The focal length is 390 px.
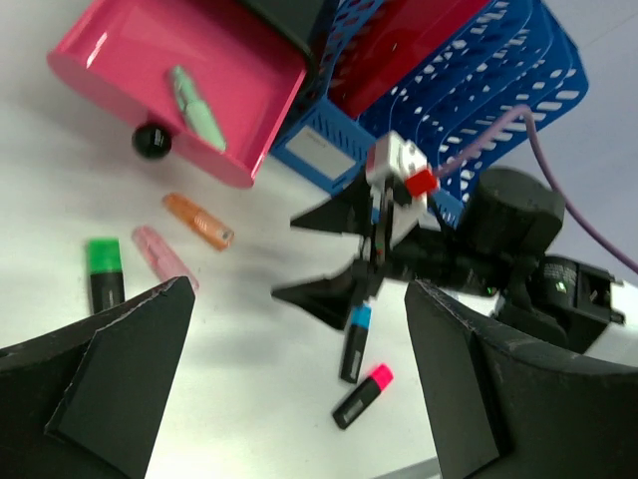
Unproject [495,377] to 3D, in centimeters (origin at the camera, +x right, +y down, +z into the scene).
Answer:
(3.7, 2.7, 7.7)

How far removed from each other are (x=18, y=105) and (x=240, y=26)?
0.740ft

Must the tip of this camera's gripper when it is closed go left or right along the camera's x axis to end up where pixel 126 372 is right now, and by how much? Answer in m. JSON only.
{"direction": "left", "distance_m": 0.042}

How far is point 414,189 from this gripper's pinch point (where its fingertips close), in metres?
0.164

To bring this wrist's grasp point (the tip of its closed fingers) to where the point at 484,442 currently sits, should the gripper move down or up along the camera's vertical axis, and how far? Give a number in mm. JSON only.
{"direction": "down", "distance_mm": 25}

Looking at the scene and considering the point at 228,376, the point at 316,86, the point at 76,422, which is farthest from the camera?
the point at 316,86

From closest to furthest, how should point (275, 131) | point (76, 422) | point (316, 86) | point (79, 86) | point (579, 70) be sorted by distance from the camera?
point (76, 422), point (79, 86), point (275, 131), point (316, 86), point (579, 70)

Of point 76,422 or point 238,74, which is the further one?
point 238,74

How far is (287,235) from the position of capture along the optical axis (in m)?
0.515

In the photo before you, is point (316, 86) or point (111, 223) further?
point (316, 86)

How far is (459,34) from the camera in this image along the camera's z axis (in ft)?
1.877

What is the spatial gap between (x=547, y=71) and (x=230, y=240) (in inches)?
19.90

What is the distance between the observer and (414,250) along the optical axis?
340 millimetres

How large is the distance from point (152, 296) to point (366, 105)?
399 mm

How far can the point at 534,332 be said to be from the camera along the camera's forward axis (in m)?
0.303

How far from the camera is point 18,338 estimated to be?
1.013 ft

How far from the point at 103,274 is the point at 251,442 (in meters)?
0.218

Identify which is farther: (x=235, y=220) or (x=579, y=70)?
(x=579, y=70)

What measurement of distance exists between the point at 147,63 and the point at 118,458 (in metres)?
0.330

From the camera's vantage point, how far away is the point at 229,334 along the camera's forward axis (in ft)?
1.374

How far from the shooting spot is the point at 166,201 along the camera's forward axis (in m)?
0.424

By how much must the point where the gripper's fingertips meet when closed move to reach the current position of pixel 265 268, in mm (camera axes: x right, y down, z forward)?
(-50, 14, 327)

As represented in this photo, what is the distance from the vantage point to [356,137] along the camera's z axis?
1.610 ft

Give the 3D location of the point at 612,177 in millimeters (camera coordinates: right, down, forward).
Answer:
(586, -129, 753)

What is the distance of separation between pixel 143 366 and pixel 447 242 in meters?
0.291

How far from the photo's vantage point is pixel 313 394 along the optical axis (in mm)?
454

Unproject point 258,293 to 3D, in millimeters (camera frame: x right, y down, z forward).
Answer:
(-62, 59, 458)
